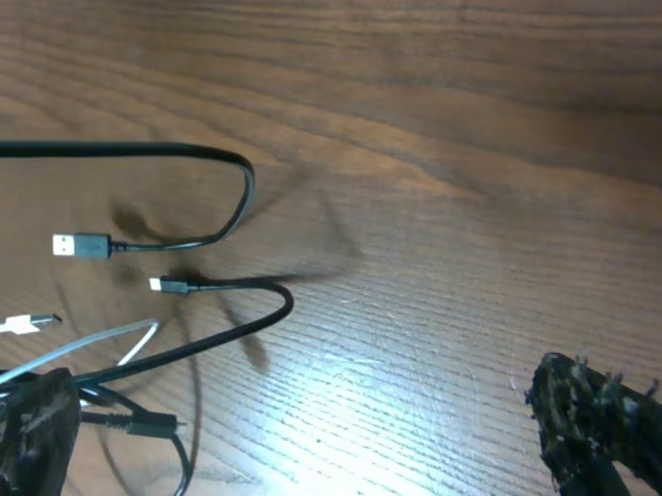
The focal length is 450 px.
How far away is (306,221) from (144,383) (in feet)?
0.50

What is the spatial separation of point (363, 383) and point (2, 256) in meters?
0.30

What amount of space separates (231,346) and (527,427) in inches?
7.72

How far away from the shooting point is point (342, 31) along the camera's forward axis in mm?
240

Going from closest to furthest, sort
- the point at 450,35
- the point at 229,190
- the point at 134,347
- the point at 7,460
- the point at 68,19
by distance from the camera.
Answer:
the point at 7,460
the point at 450,35
the point at 229,190
the point at 134,347
the point at 68,19

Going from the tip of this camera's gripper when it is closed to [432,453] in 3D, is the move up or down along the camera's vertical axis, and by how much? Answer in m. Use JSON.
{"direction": "down", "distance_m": 0.066}

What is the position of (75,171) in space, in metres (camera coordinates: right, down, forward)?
(-0.183, -0.055, 0.304)

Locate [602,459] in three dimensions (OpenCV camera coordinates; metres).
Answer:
(0.042, 0.033, 0.072)

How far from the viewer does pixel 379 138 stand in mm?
233

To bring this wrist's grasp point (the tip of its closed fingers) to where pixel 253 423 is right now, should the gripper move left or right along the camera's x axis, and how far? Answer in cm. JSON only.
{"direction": "left", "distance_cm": 3.7}

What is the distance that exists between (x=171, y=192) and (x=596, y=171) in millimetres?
227

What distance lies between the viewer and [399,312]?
8.99 inches

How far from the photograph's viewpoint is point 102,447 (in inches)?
11.48

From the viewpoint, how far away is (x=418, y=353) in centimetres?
22.5

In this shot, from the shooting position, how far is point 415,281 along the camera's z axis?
22.6 cm

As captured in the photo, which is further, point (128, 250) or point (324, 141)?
point (128, 250)

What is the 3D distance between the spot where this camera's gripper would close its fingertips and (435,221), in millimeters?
149

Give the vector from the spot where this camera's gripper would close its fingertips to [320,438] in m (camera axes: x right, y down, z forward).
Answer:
(0.002, 0.068, 0.146)

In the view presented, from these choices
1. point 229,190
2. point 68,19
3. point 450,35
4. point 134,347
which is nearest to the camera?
point 450,35

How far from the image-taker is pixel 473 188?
0.714 feet

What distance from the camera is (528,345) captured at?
0.21 meters

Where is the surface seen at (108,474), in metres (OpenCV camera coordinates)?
(-0.150, 0.153, 0.290)

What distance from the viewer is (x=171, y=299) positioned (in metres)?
0.27

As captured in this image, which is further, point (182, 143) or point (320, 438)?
point (182, 143)

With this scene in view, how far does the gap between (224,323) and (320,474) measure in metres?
0.10

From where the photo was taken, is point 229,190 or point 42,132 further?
point 42,132

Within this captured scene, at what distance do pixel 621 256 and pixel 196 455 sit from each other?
248mm
